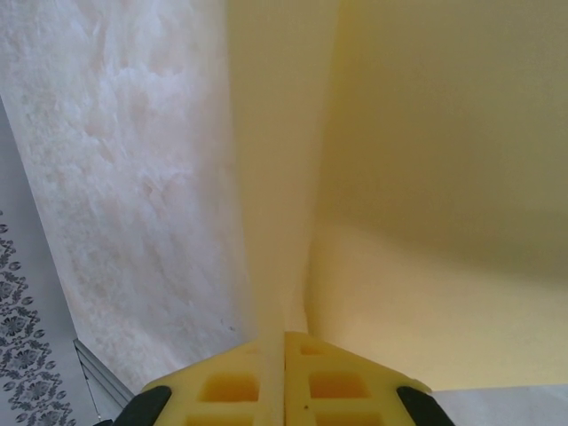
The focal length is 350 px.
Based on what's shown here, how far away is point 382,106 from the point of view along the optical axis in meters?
0.110

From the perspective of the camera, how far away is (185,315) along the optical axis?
25.2 cm

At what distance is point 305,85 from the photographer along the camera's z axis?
5.00 inches

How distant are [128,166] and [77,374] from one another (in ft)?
1.657

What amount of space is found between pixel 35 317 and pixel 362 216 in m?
0.593

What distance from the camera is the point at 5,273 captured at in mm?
498

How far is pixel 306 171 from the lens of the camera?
0.138 meters

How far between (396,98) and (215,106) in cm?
9.1

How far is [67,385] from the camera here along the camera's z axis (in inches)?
22.48

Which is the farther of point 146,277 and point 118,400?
point 118,400

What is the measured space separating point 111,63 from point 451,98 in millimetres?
212

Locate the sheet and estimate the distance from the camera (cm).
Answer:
[426, 177], 10.6 cm

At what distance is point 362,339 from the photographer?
0.142 metres

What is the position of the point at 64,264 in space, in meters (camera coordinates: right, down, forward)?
(-0.292, 0.063, 0.460)

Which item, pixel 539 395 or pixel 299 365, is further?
pixel 539 395

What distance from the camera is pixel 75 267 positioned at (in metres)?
0.426

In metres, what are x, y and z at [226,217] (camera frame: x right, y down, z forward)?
(-0.030, 0.001, 0.184)

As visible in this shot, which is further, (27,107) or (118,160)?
(27,107)
